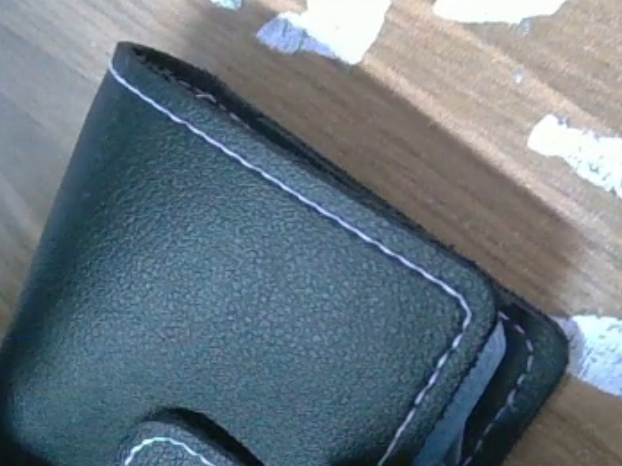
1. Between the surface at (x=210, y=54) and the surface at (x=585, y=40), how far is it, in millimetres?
61 mm.
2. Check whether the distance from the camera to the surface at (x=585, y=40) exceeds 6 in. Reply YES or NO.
NO.
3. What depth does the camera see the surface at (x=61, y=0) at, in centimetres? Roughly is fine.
14 cm.
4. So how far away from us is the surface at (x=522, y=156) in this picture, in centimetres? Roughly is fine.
9 cm.
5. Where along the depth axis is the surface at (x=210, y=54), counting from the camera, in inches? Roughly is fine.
5 in.
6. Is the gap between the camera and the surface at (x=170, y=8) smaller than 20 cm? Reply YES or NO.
YES.
